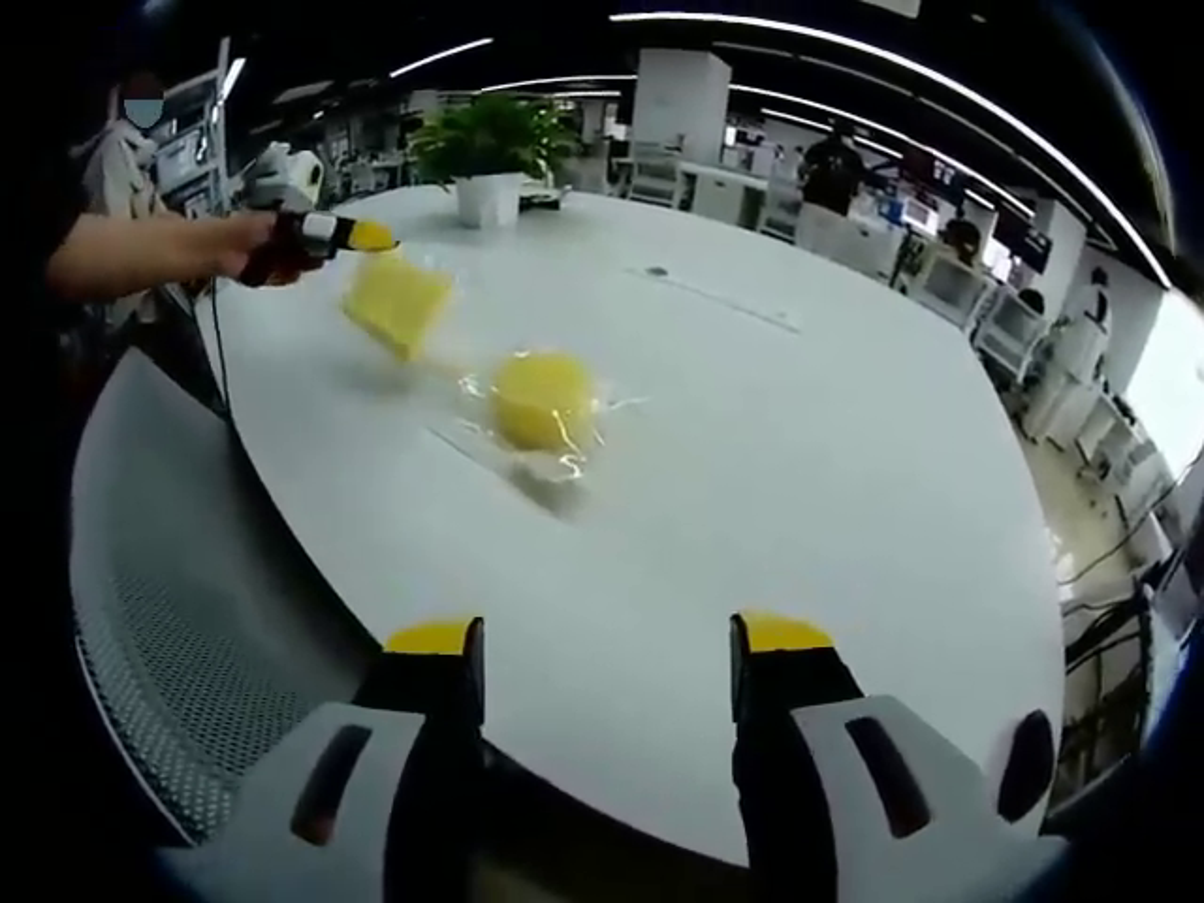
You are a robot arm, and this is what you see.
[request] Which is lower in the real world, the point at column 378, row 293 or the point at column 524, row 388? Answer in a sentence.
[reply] The point at column 524, row 388 is lower.
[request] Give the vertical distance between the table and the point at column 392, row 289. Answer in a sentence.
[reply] It's 9 centimeters up.
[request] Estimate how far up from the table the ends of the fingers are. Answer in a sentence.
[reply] The drop is 9 centimeters.
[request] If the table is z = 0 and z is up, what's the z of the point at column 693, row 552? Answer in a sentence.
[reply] It's 0 centimeters up.
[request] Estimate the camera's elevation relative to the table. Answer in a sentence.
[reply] It's 22 centimeters up.
